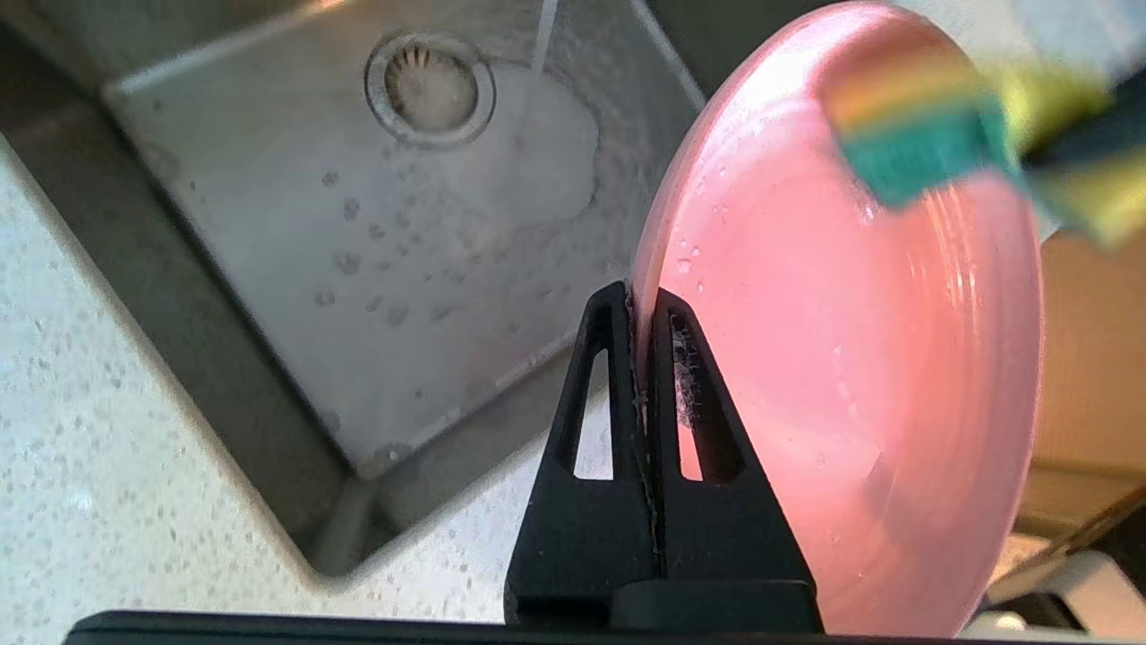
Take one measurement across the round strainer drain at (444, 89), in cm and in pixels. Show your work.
True size ≈ 11.2 cm
Endpoints: (365, 89), (493, 89)
Apparent size = 493 - 365 = 128 px
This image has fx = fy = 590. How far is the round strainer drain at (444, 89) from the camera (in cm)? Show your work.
Depth = focal length · true size / apparent size = 590 · 11.2 / 128 = 51.6 cm
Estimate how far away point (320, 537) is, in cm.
31.2
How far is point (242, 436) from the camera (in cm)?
30.2
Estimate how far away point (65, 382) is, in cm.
24.9
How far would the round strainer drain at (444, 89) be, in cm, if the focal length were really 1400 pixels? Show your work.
Depth = focal length · true size / apparent size = 1400 · 11.2 / 128 = 122.5 cm
